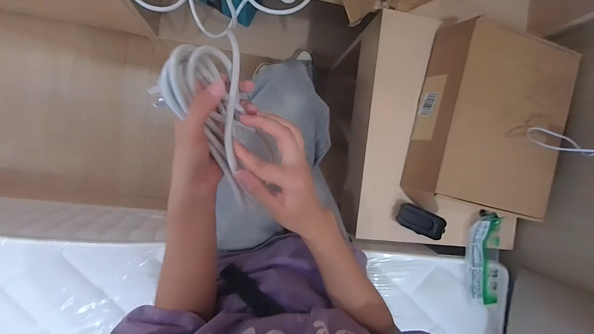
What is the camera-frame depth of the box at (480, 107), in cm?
58.7
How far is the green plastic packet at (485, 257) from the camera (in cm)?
63.8
